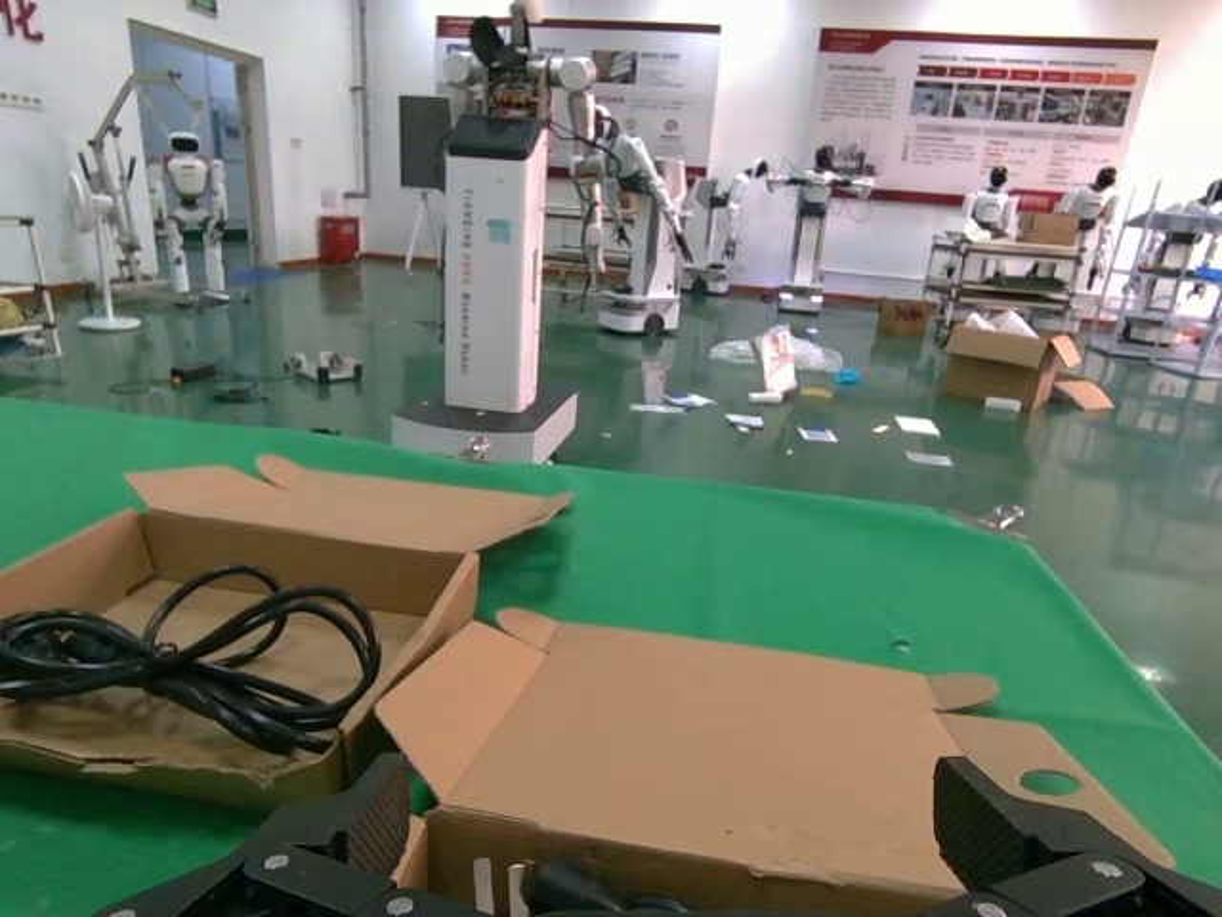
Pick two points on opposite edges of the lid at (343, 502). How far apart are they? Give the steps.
Real size ≈ 31.0 cm
Edge pixels: (129, 474), (534, 527)
Apparent size = √((534 − 129)² + (527 − 474)²) = 408 px
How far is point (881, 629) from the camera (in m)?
0.536
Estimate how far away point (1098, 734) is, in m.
0.441
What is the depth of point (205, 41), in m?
5.532
